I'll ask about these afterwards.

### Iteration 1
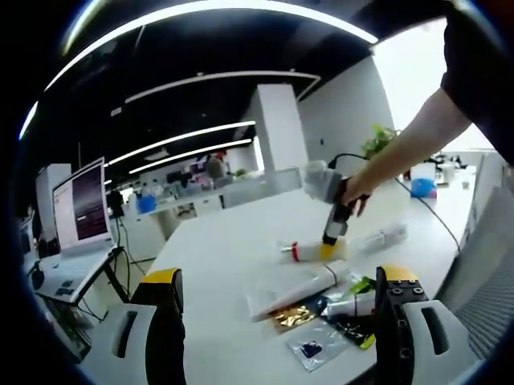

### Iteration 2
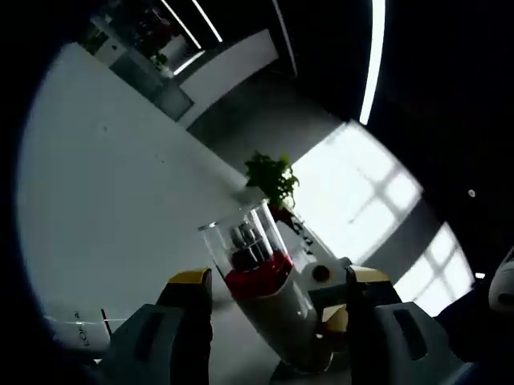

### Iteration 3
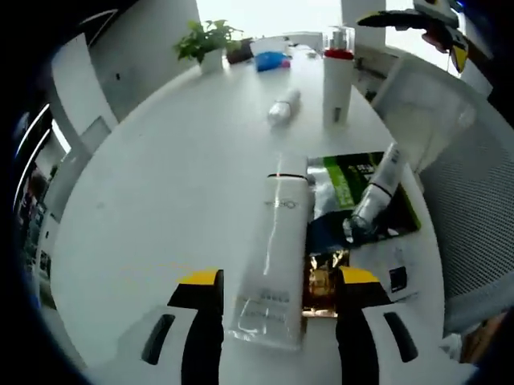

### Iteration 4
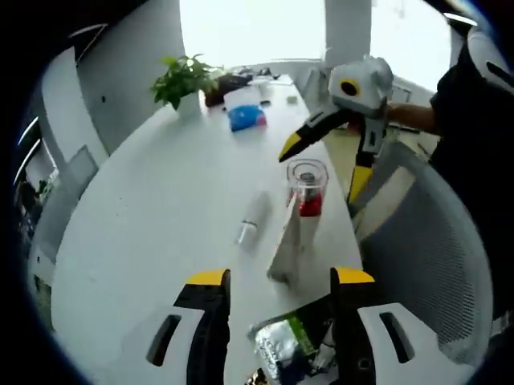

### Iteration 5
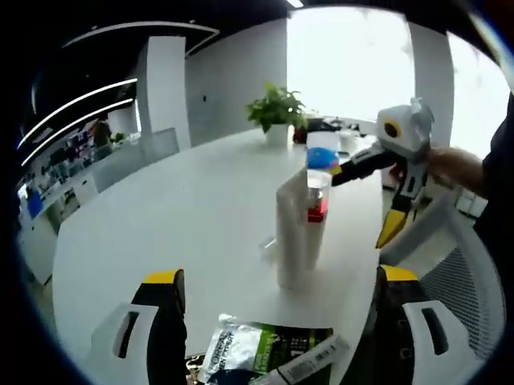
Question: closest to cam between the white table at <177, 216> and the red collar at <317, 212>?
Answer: the red collar

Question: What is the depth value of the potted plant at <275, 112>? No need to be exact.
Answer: 833 millimeters, roughly.

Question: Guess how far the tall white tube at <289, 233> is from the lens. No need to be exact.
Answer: Roughly 146 millimeters from the viewpoint.

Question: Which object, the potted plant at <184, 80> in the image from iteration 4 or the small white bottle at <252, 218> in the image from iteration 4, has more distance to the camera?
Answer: It's the potted plant.

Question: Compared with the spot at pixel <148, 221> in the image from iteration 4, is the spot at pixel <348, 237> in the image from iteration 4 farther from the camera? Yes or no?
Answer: no

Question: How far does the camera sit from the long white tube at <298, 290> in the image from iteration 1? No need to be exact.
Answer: About 250 millimeters from the camera.

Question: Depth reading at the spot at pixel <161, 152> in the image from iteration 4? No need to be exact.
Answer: The spot at pixel <161, 152> in the image from iteration 4 sits about 528 millimeters away.

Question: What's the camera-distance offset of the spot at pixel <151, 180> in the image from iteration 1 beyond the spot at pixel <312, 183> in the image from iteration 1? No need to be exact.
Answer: Something like 4118 millimeters.

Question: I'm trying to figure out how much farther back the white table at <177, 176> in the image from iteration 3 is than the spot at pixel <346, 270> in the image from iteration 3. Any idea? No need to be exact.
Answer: 133 millimeters farther.

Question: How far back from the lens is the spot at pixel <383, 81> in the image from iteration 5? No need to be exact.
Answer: Roughly 1393 millimeters.

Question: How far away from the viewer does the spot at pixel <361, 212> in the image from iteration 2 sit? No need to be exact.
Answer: Roughly 2132 millimeters.

